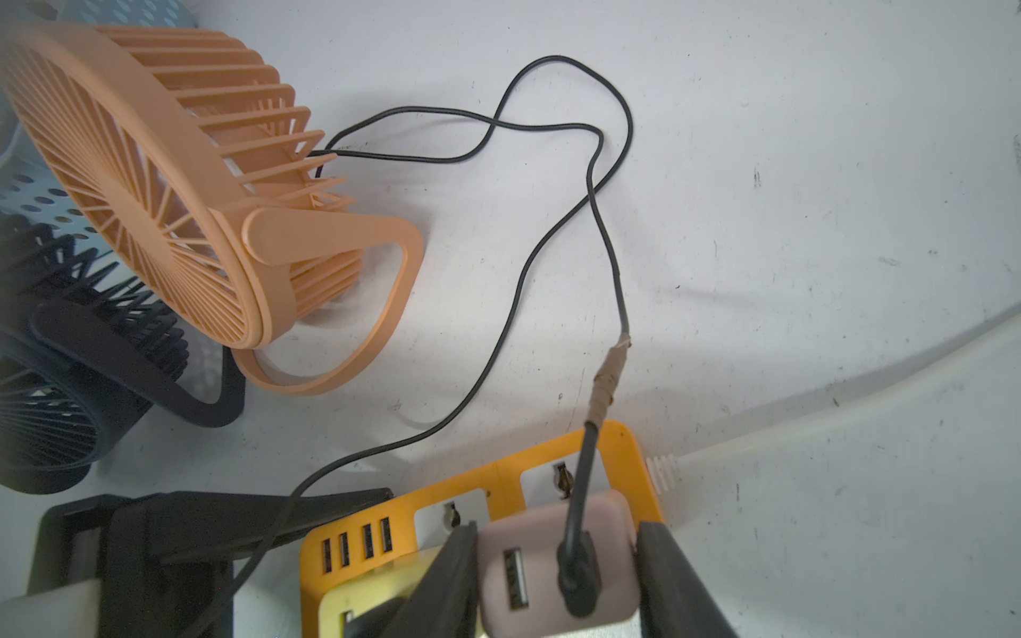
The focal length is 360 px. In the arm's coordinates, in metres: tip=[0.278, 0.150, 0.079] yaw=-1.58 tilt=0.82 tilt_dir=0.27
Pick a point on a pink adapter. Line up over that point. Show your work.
Pink adapter: pixel (607, 524)
Going straight down, the gripper lands at: (548, 537)
Error right in the image ≈ 0.017 m
Error up in the image ≈ 0.005 m
Image right, in the arm's axes = (cos(yaw), sin(yaw)) = (cos(-1.58), sin(-1.58)) = (-0.009, -1.000)
Image up, in the arm's axes = (-sin(yaw), cos(yaw)) = (1.000, -0.009)
Move = error right × image right + error up × image up = 0.017 × (-0.009, -1.000) + 0.005 × (1.000, -0.009) = (0.005, -0.017) m
Goal = tip + move = (0.278, 0.150) + (0.005, -0.017) = (0.283, 0.133) m
Distance to move = √(0.005² + (-0.017)²) = 0.018 m
Lined up before moving (within 0.02 m)? 0.018 < 0.02, so yes
